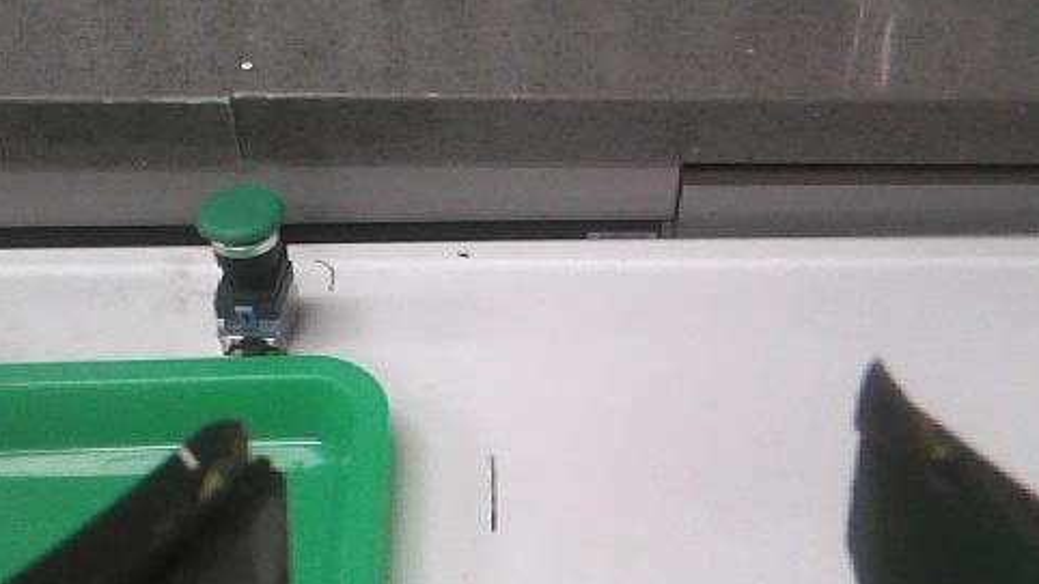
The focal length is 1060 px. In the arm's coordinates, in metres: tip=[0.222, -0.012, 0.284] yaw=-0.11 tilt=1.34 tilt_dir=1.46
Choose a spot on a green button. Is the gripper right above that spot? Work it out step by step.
Green button: at (242, 225)
Spot straight below the gripper: below the picture
Offset right in the picture ≈ -0.135 m
Offset up in the picture ≈ 0.302 m
Picture right, in the arm's axes = (cos(yaw), sin(yaw)) = (cos(-0.11), sin(-0.11)) = (0.994, -0.110)
Picture up, in the arm's axes = (-sin(yaw), cos(yaw)) = (0.110, 0.994)
Move = offset right × picture right + offset up × picture up = -0.135 × (0.994, -0.110) + 0.302 × (0.110, 0.994) = (-0.101, 0.315) m
New position = tip + move = (0.222, -0.012) + (-0.101, 0.315) = (0.121, 0.303) m
Distance to move = √((-0.101)² + 0.315²) = 0.331 m
Lined up (within 0.02 m)? 0.331 ≥ 0.02, so no
